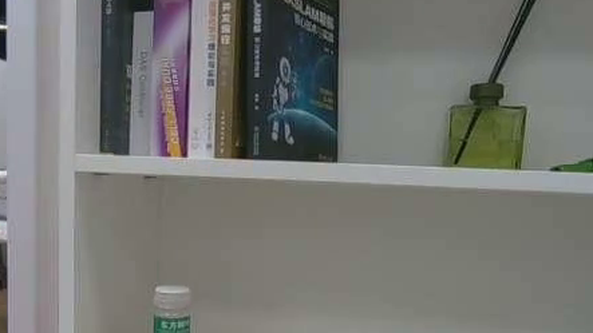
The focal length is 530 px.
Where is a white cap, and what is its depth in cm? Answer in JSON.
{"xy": [170, 298], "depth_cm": 57.0}
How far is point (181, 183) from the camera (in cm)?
77.4
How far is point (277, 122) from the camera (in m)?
0.576
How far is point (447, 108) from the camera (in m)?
0.694
